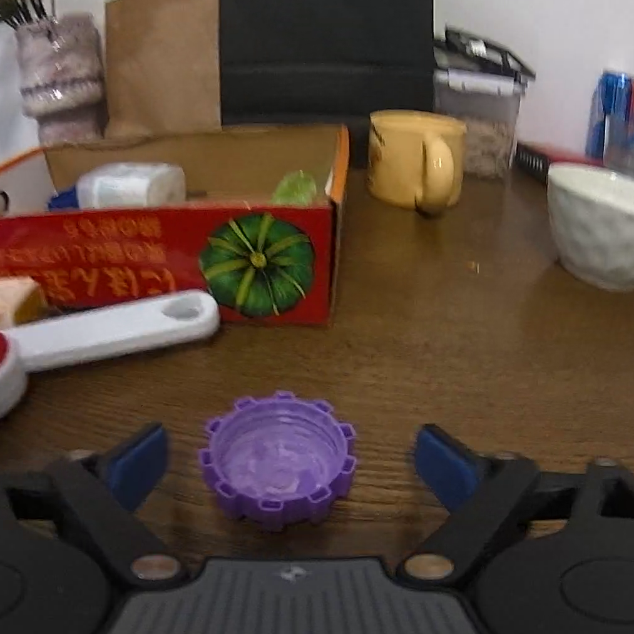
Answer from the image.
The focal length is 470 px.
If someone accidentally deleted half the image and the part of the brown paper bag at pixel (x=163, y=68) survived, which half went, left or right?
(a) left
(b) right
b
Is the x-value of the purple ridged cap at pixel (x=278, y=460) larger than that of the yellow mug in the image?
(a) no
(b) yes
a
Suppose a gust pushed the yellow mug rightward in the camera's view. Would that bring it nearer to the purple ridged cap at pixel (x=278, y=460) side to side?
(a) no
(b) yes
a
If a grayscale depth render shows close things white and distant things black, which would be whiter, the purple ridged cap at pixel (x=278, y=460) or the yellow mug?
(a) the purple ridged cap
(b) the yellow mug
a
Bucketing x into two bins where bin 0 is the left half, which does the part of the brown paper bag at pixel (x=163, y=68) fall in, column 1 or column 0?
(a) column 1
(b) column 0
b
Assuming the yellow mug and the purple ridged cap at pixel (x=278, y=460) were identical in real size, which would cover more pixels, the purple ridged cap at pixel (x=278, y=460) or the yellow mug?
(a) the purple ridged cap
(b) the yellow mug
a
